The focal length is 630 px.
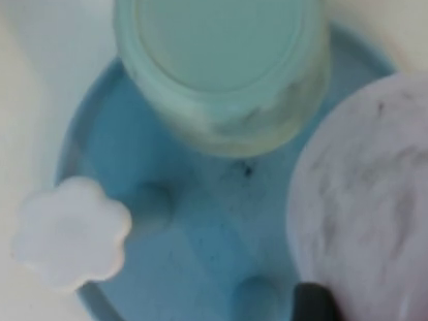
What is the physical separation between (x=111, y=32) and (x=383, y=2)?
142 millimetres

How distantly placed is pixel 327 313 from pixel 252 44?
9.3cm

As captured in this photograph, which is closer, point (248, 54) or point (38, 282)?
point (248, 54)

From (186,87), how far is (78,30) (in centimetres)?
17.9

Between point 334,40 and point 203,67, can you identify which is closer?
point 203,67

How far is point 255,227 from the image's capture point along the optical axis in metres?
0.325

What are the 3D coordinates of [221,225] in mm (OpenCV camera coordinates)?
(4, 34, 327)

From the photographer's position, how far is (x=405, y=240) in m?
0.096

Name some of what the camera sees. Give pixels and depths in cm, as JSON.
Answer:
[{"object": "pink cup", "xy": [421, 213], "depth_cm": 9.6}]

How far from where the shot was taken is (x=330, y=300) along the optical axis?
106 millimetres

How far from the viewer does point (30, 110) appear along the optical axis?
33.7 cm

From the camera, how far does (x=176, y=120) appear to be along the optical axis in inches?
7.47

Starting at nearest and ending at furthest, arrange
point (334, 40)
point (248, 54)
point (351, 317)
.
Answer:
point (351, 317)
point (248, 54)
point (334, 40)

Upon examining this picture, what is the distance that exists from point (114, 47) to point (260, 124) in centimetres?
16.7

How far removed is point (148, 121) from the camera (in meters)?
0.330

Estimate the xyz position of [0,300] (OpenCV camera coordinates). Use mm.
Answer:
(-111, 73, 338)

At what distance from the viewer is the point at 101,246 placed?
182mm

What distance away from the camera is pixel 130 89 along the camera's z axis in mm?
331
